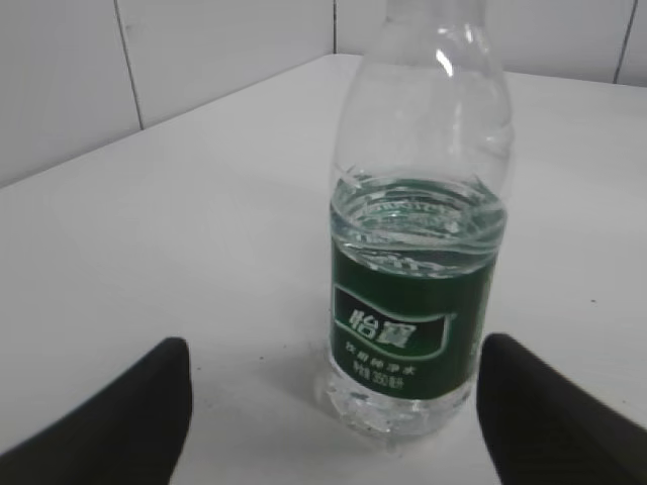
Prompt: Check whether the surface at <29, 86> lies at a greater depth than the surface at <554, 93>.
[a] No
[b] Yes
Response: a

Prompt: Which is farther out, the surface at <274, 279> or the surface at <226, 72>?
[a] the surface at <226, 72>
[b] the surface at <274, 279>
Response: a

Prompt: Depth difference? the surface at <577, 190> vs. the surface at <235, 458>.
[a] 6.7 cm
[b] 19.1 cm
[c] 9.5 cm
[d] 13.4 cm
Response: b

